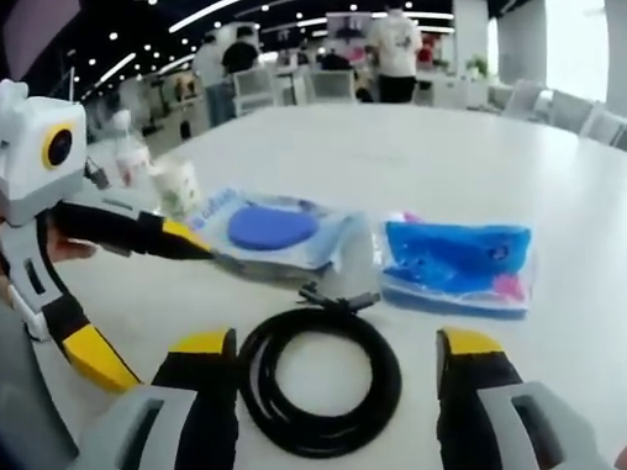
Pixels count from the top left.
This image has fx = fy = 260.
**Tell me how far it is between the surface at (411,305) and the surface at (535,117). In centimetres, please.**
Around 265.0 centimetres.

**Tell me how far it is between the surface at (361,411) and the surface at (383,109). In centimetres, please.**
Around 93.2 centimetres.

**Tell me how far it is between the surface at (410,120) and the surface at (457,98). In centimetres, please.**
Around 242.5 centimetres.

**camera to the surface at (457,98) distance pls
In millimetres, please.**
Around 2325 millimetres.

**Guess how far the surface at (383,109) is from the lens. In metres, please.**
Around 0.842 metres.

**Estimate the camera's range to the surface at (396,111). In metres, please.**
Around 0.790 metres.

